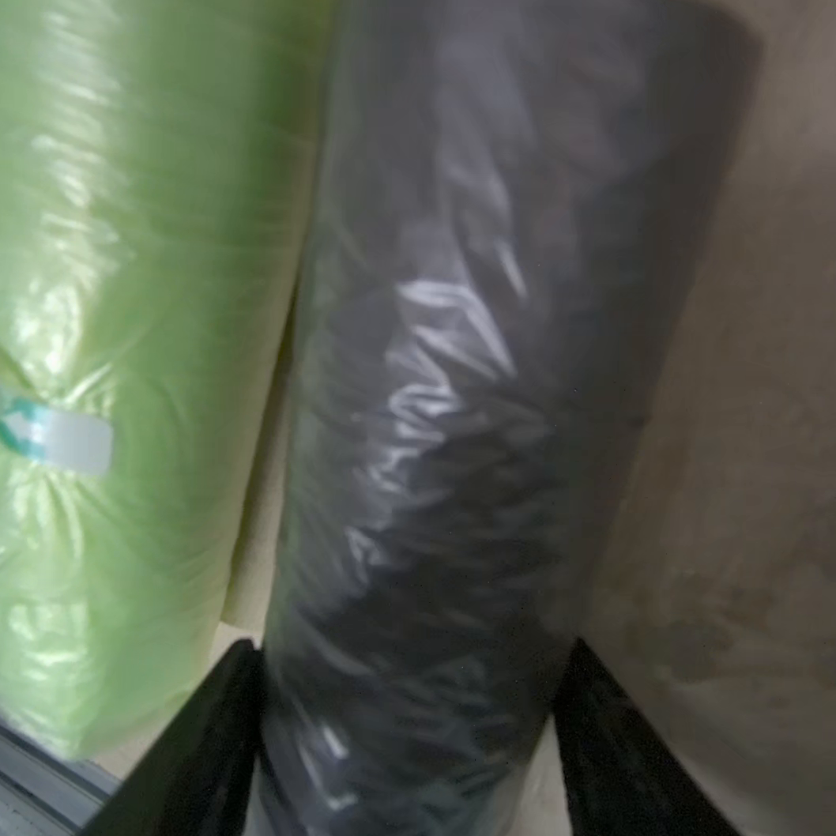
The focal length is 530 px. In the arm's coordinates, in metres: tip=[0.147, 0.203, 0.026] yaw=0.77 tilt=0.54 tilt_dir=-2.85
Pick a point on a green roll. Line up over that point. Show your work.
Green roll: at (118, 317)
Spot straight below the gripper: (411, 680)
Error right in the picture ≈ -0.033 m
Error up in the picture ≈ 0.061 m
Picture right, in the arm's axes = (cos(yaw), sin(yaw)) = (cos(0.77), sin(0.77)) = (0.718, 0.696)
Picture up, in the arm's axes = (-sin(yaw), cos(yaw)) = (-0.696, 0.718)
Move = error right × picture right + error up × picture up = -0.033 × (0.718, 0.696) + 0.061 × (-0.696, 0.718) = (-0.066, 0.021) m
Goal = tip + move = (0.147, 0.203) + (-0.066, 0.021) = (0.081, 0.224) m
Distance to move = √((-0.066)² + 0.021²) = 0.069 m
Already lined up (within 0.02 m)? 0.069 ≥ 0.02, so no
